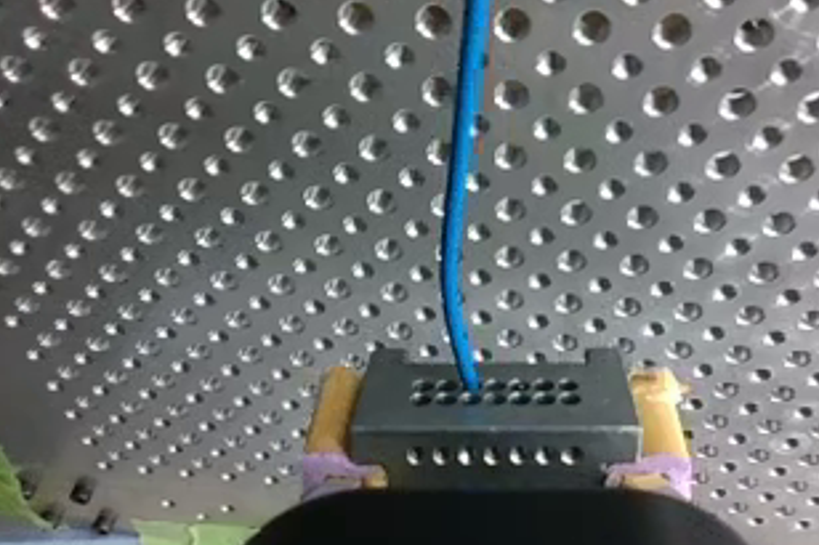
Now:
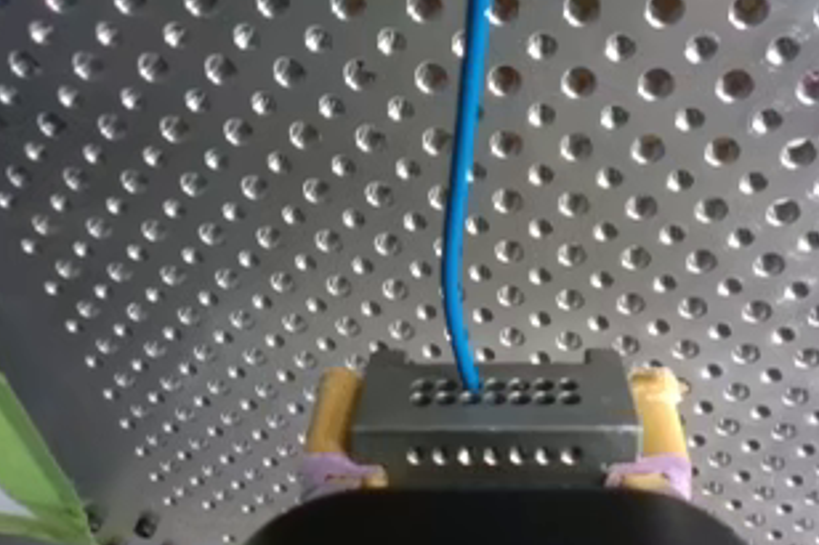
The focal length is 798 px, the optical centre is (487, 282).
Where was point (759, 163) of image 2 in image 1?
[700, 113]
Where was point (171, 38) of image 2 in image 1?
out of view
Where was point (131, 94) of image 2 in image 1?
[37, 32]
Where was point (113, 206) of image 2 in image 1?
[24, 155]
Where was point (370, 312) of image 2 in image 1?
[304, 269]
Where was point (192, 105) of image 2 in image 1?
[103, 44]
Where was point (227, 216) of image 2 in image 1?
[147, 167]
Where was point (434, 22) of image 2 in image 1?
out of view
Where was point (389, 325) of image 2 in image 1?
[324, 283]
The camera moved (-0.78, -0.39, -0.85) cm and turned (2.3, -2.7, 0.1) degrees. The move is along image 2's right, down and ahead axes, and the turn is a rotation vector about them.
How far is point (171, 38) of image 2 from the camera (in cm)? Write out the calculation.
In image 1: out of view, so can't triangulate
Depth by eye ≈ 22.1 cm
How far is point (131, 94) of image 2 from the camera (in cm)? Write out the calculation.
In image 1: (37, 32)
Lens distortion: small
Without the rotation = (37, 32) rotated by (-2.3, 2.7, -0.1) degrees = (90, 73)
Shift in x = 90 - 131 = -41 px
Pixels from centre = 90 - 487 = -397 px
Depth = (focal length · move right - pixels from centre · move ahead) / shift = (798 · (-0.78) - (-397) · (-0.85)) / (-41) = (-622.44 - 337.45) / (-41) = -959.89 / (-41) = 23.4 cm
